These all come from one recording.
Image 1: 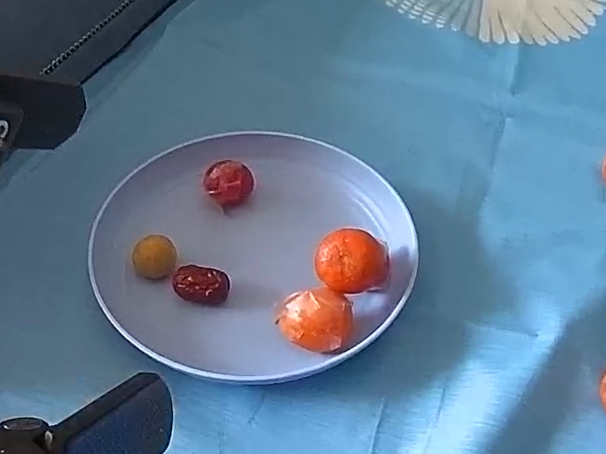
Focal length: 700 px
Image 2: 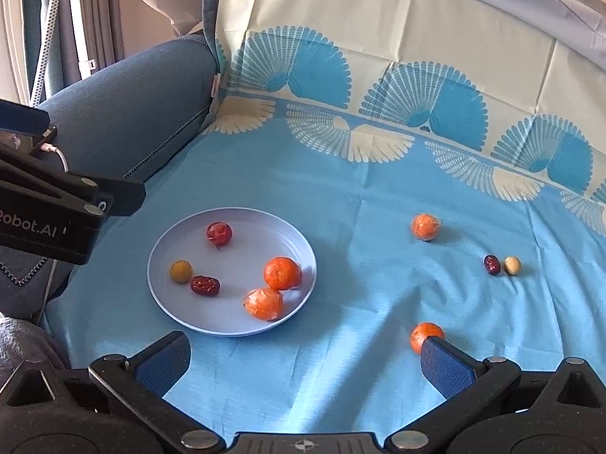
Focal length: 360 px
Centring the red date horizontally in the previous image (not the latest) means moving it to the right.
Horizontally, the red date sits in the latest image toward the left.
